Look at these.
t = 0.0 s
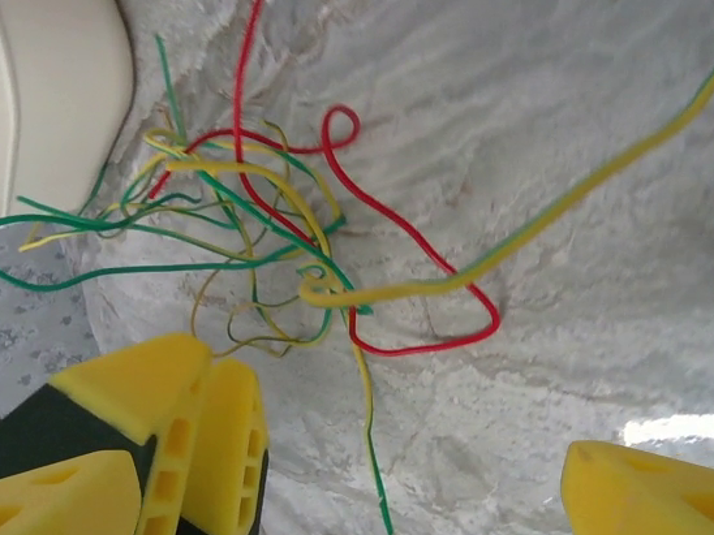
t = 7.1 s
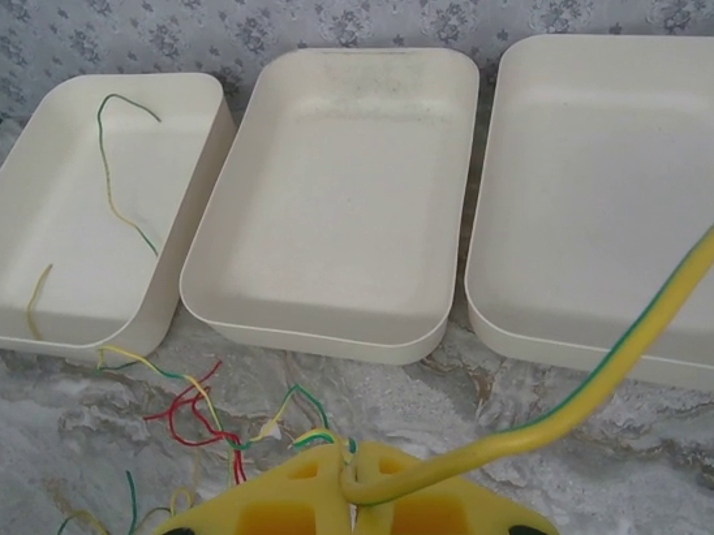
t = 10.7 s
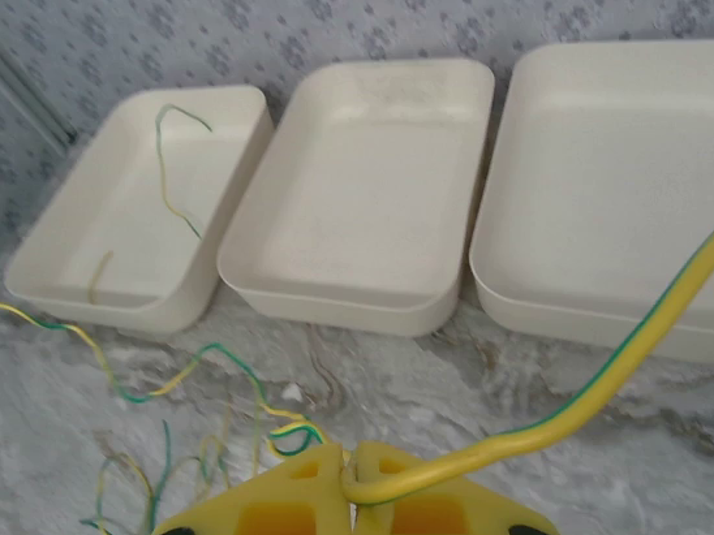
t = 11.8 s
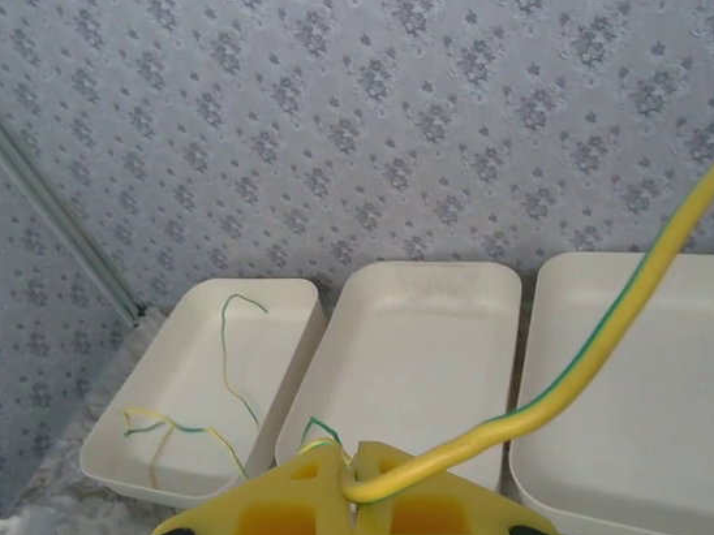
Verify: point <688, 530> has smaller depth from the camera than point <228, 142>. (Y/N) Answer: Y
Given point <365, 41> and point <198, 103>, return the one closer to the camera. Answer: point <365, 41>
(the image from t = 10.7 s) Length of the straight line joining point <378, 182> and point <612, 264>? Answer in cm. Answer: 28.5
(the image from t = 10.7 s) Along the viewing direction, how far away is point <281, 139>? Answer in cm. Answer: 63.9
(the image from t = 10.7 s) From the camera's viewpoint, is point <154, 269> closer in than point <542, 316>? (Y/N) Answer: N
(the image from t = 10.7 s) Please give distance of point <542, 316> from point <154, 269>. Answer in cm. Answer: 47.3
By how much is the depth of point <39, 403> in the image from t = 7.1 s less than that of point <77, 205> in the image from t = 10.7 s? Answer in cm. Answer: 17.2
